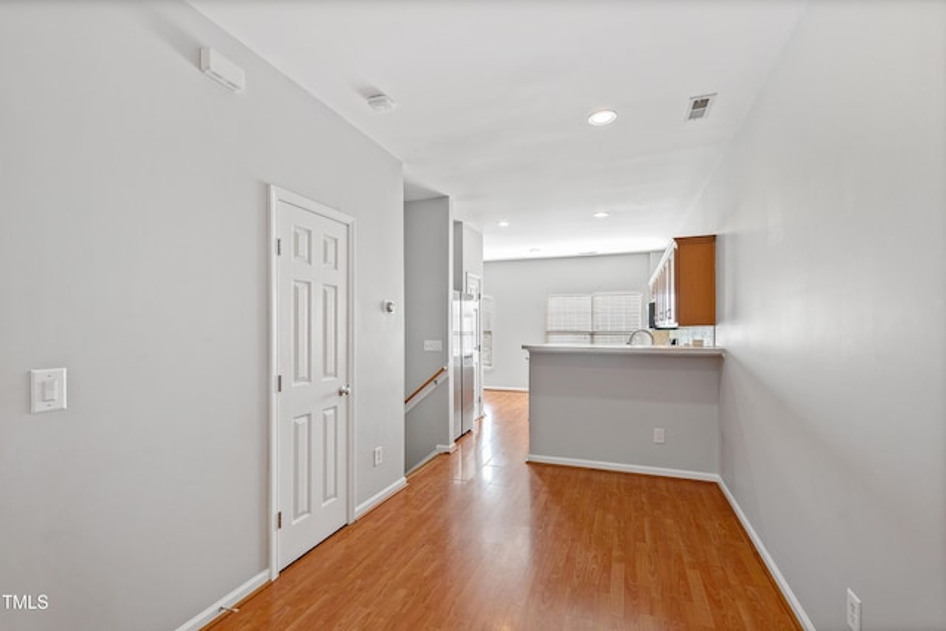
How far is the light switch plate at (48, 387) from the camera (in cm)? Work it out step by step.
Endpoints: (47, 368), (47, 411)
Real size ≈ 14.6 cm
Size in the image = 411 - 368 = 43 px
Focal length ≈ 430 px
Depth = focal length × real size / size in the image = 430 × 14.6 / 43 = 146.0 cm
